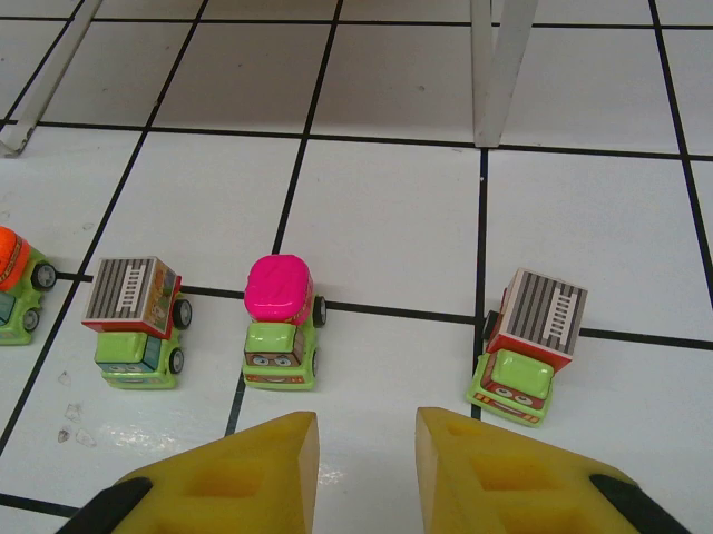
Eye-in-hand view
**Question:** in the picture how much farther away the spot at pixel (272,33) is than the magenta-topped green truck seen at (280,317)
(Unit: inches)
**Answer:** 4.9 inches

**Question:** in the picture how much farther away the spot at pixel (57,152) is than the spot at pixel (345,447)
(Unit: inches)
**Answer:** 3.4 inches

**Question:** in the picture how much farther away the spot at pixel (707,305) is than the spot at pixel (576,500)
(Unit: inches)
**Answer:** 5.2 inches

